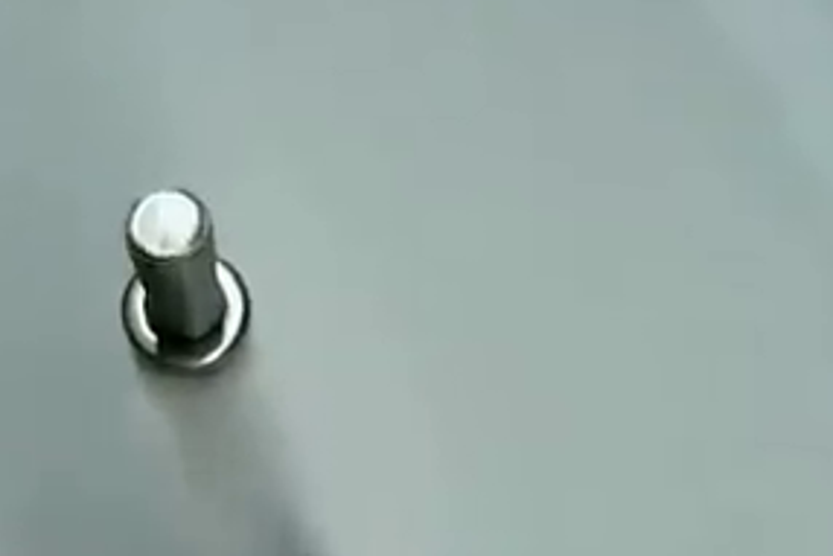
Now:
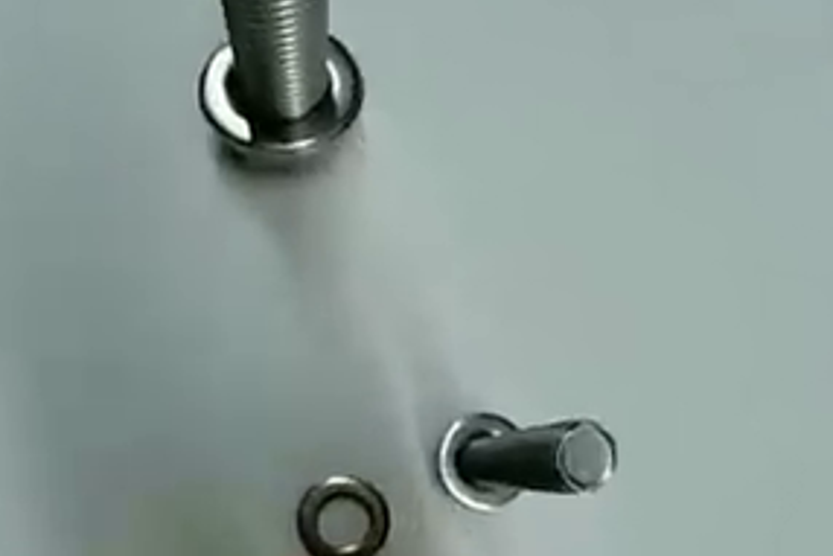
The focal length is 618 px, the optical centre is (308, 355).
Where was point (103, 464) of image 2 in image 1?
out of view
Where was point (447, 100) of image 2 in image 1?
[326, 308]
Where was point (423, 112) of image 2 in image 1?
[306, 320]
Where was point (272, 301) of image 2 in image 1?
[174, 480]
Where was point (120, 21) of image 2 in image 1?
[61, 212]
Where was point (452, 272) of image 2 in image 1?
[317, 460]
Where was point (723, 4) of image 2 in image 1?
[604, 185]
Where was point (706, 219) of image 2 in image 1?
[548, 405]
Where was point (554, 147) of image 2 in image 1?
[415, 349]
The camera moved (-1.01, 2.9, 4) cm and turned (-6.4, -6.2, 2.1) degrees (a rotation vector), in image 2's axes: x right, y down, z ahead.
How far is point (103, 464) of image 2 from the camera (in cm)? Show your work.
Same point in image 1: out of view, so can't triangulate
Depth by eye ~ 13.0 cm
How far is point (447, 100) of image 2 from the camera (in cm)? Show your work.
Same point in image 1: (326, 308)
Lens distortion: too large to triangulate
Depth by eye ~ 14.5 cm
